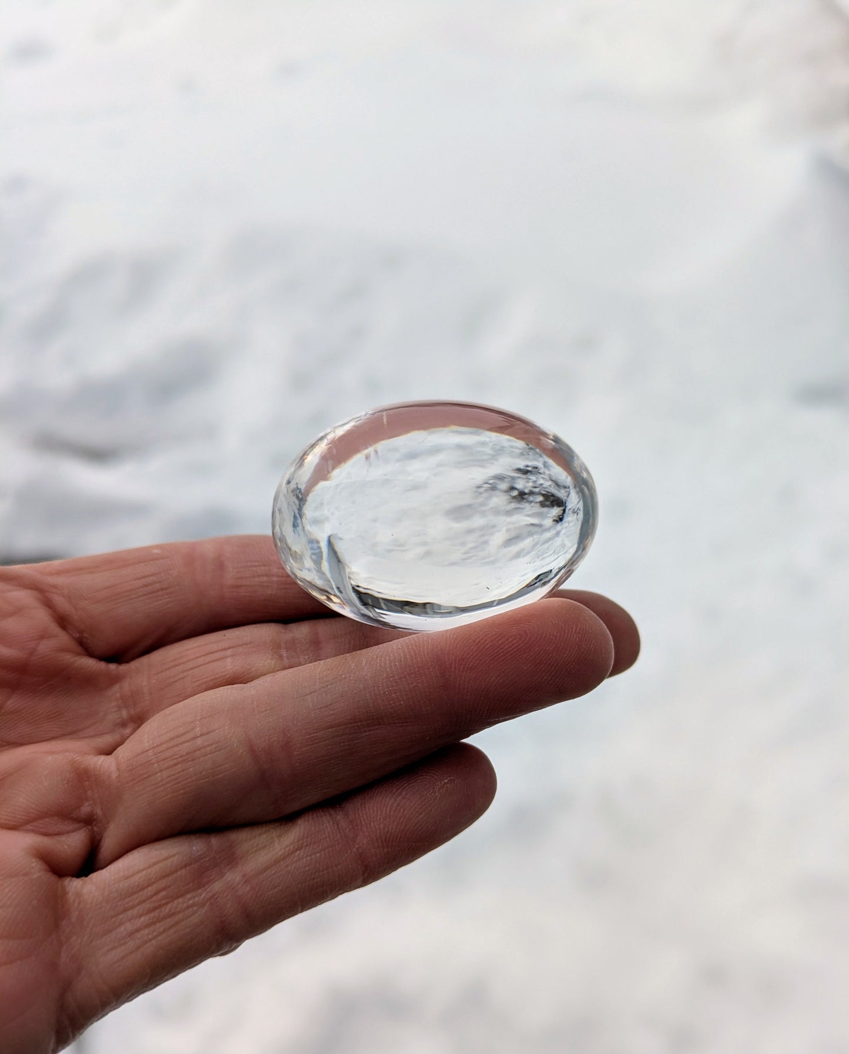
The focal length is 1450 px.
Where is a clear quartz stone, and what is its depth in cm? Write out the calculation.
Pixel: (433, 514)
Opposite edges: (272, 526), (594, 504)
Apparent size = sqrt((594 - 272)**2 + (526 - 504)**2) = 323 px
Real size ~ 5.0 cm
Depth = focal length * real size / apparent size = 1450 * 5.0 / 323 = 22.4 cm
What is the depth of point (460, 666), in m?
0.206
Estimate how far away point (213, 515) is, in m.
0.322
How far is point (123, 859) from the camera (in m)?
0.206
